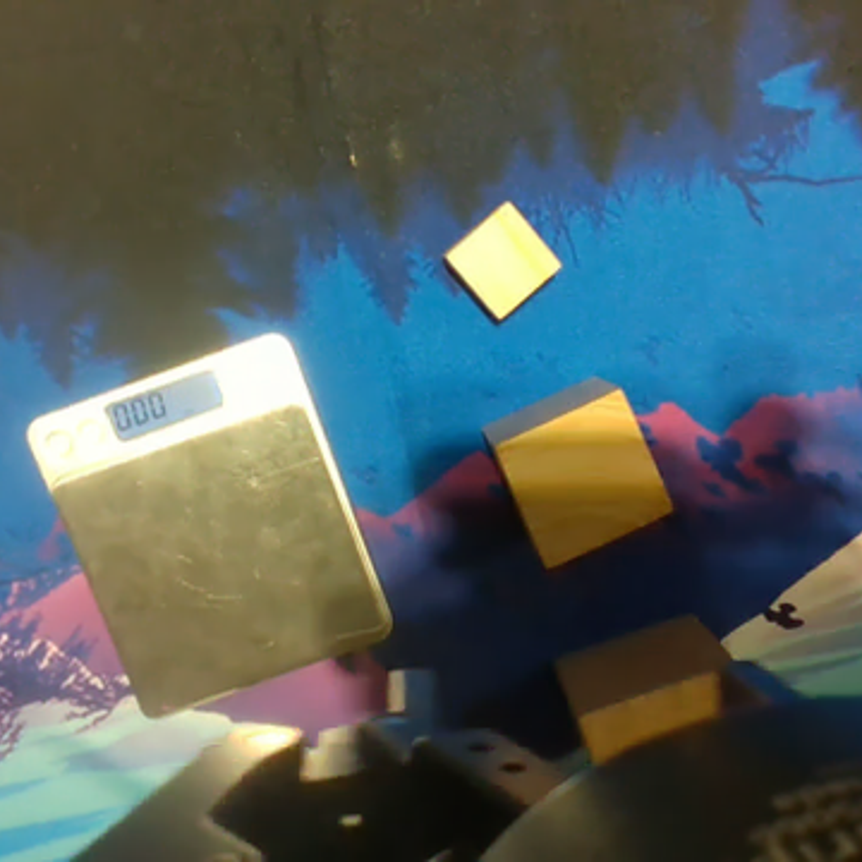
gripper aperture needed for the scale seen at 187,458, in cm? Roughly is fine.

10 centimeters

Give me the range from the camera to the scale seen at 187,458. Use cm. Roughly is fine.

41 centimeters

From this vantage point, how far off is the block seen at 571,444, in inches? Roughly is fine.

15 inches

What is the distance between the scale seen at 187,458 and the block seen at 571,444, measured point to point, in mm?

144 millimeters

